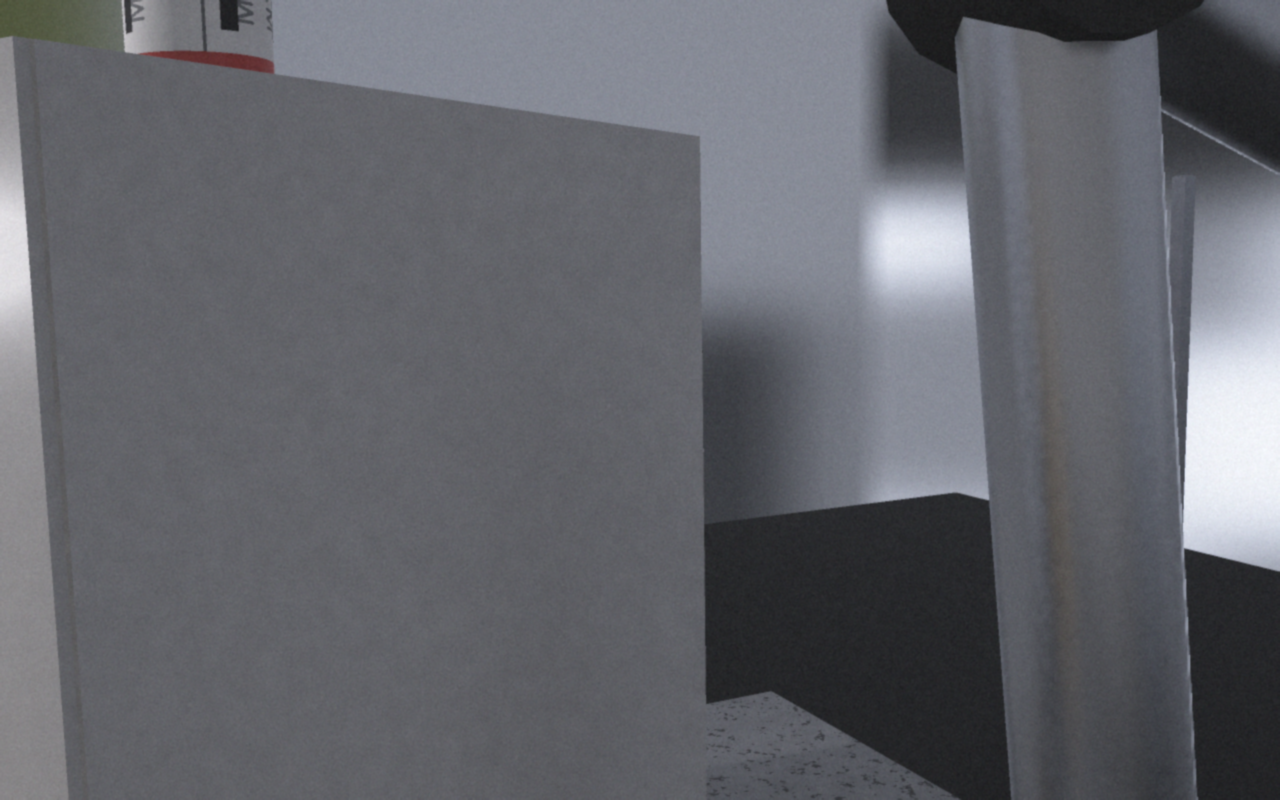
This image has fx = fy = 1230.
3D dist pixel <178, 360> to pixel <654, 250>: 0.385 meters
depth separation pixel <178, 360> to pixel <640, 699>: 0.328 meters
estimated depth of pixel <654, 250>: 0.831 meters
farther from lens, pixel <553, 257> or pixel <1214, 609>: Pixel <1214, 609>
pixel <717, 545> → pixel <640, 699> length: 4.827 meters
